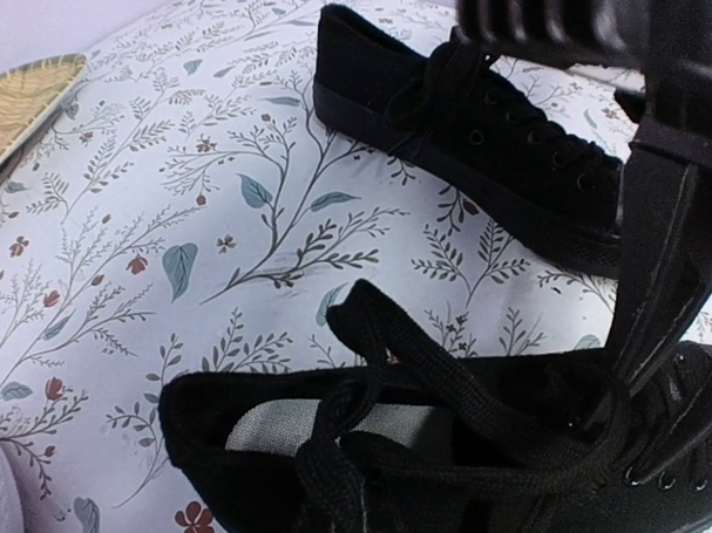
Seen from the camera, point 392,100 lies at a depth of 0.175 m.
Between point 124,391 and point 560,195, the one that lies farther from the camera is point 560,195.
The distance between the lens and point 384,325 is 0.096 m.
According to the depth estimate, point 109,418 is 0.141 m from the camera.
